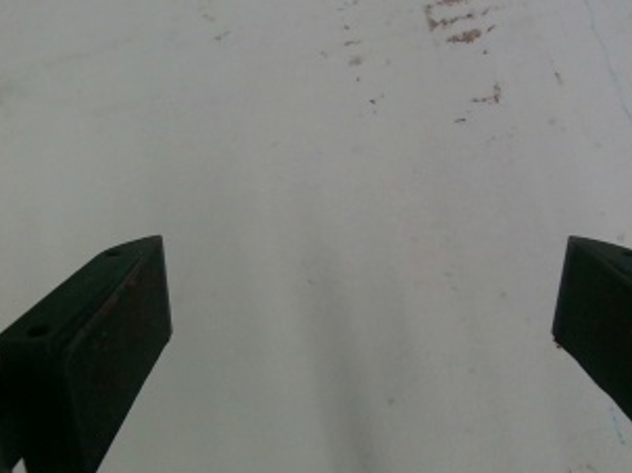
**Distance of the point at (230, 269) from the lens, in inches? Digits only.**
8

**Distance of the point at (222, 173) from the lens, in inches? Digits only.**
8

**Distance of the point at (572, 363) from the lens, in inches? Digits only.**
7

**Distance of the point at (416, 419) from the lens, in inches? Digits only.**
7

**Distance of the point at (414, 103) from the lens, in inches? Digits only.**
8

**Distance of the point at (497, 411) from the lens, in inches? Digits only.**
7

